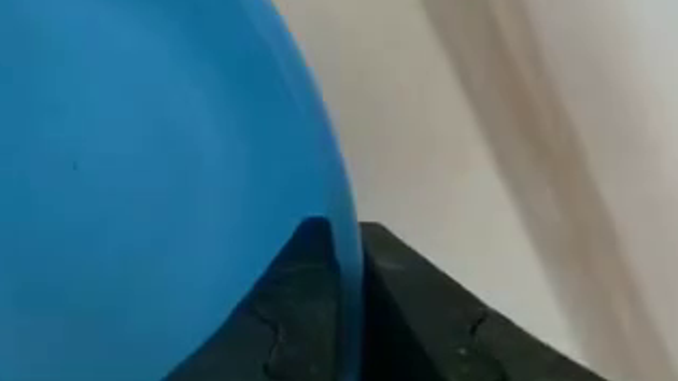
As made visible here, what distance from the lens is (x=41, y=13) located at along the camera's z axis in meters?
0.13

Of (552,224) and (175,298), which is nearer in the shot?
(175,298)

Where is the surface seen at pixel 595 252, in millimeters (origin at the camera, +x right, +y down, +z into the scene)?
(64, 15, 184)

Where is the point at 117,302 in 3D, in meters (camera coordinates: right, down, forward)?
(-0.046, 0.023, 0.144)

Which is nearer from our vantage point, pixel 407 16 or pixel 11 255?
pixel 11 255

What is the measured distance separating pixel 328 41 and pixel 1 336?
0.333 feet

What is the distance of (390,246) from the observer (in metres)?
0.10

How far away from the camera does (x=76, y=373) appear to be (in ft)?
0.47

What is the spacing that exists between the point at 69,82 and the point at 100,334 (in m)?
0.05

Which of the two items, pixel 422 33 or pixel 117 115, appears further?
pixel 422 33

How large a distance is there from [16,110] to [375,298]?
9.1 centimetres

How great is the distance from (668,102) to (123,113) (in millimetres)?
126

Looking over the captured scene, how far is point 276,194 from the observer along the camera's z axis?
0.425ft

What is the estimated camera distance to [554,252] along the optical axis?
0.606ft

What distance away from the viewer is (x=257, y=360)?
2.57 inches

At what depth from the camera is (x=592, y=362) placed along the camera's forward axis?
192mm

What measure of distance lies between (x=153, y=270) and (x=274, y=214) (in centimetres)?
3.1

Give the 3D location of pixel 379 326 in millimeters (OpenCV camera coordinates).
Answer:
(4, 15, 83)

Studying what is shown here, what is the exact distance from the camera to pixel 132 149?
0.454 feet

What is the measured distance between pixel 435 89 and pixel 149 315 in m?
0.09

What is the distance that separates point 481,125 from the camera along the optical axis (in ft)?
0.58
